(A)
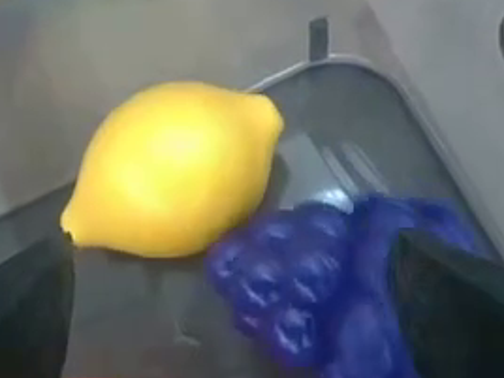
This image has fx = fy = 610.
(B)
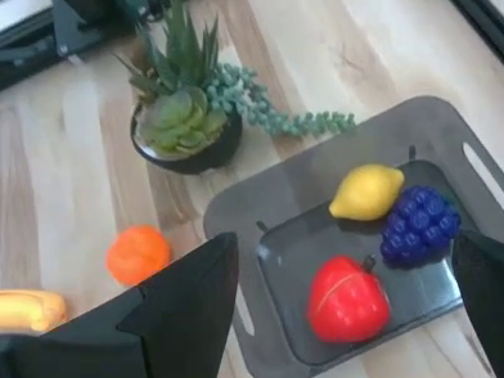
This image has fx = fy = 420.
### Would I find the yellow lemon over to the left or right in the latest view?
right

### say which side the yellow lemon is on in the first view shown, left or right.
left

